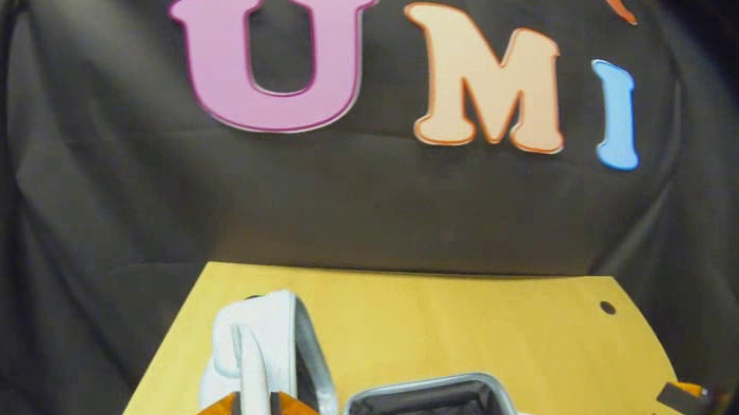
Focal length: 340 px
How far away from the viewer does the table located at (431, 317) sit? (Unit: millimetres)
612 mm
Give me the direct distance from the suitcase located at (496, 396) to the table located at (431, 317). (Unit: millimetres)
245 mm
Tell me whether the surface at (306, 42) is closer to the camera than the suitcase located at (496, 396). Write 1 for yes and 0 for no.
0
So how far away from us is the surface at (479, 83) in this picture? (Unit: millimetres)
540 mm
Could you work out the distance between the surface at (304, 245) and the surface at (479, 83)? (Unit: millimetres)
498 mm
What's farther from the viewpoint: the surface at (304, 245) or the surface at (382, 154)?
the surface at (304, 245)
